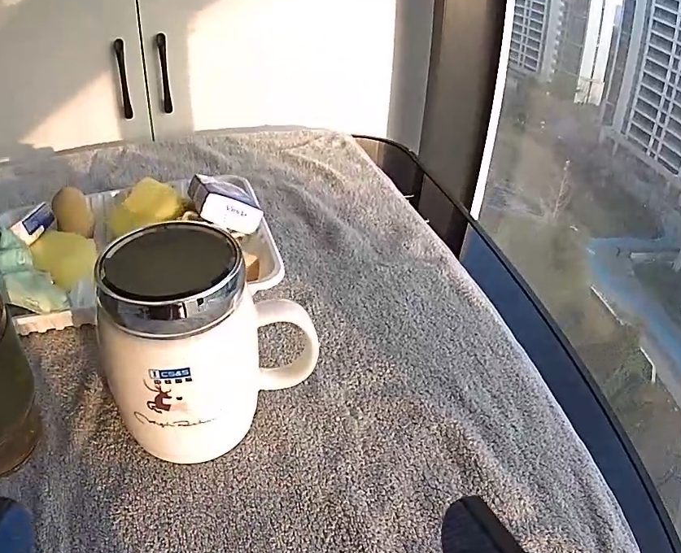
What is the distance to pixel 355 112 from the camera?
0.823 meters

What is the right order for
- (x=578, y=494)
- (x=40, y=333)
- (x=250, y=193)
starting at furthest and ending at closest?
(x=250, y=193) > (x=40, y=333) > (x=578, y=494)

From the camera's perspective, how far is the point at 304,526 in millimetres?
248

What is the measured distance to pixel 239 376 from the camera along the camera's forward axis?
0.252 meters

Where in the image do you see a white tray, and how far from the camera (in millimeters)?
[271,274], 373 millimeters

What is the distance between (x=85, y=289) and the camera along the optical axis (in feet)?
1.277

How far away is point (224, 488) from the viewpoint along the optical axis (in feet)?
0.855

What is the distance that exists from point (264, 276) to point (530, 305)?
24.5 centimetres

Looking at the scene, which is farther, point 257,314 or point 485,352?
point 485,352

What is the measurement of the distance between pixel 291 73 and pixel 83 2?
0.336 meters

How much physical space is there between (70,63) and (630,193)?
91.3 cm

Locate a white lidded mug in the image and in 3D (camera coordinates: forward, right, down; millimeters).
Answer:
(181,355), at (221, -73, 36)

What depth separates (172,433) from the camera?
247 mm

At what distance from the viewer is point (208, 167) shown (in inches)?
23.45

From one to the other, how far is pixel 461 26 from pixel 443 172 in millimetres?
260

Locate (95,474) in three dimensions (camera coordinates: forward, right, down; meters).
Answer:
(0.253, -0.143, 0.116)

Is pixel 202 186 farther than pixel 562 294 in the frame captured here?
No

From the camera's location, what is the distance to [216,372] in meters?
0.236

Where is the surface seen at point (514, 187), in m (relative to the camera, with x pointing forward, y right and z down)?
(0.943, 0.348, -0.183)
